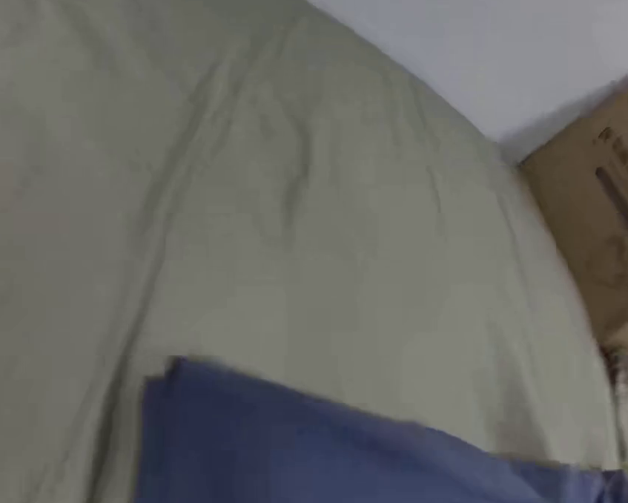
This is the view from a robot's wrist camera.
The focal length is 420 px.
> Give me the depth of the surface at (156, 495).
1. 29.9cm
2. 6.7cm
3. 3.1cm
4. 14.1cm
4
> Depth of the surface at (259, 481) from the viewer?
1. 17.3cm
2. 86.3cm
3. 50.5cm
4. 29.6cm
1
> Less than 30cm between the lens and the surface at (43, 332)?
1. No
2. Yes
2
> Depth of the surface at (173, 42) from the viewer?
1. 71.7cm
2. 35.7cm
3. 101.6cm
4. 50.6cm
2
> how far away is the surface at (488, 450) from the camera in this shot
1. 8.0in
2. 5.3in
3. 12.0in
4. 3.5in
3
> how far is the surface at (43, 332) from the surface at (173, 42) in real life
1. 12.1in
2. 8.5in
1
